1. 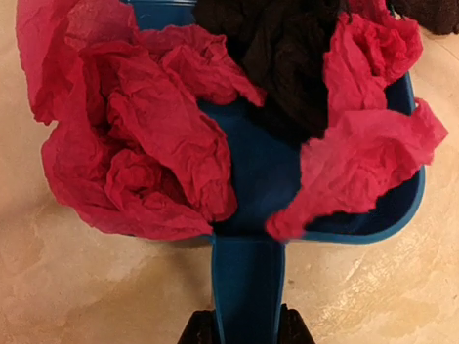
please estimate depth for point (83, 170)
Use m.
0.089m
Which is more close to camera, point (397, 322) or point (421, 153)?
Point (421, 153)
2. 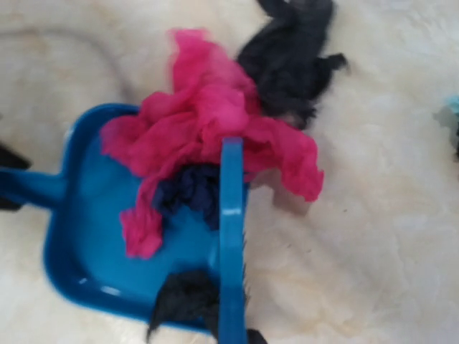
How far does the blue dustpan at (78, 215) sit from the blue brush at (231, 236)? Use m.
0.128m
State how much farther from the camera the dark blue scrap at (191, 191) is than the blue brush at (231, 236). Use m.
0.076m
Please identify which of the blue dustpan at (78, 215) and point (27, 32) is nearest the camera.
The blue dustpan at (78, 215)
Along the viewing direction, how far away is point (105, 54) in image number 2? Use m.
0.240m
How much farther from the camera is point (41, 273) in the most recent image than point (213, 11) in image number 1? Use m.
0.111m
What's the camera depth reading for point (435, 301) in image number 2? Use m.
0.214m
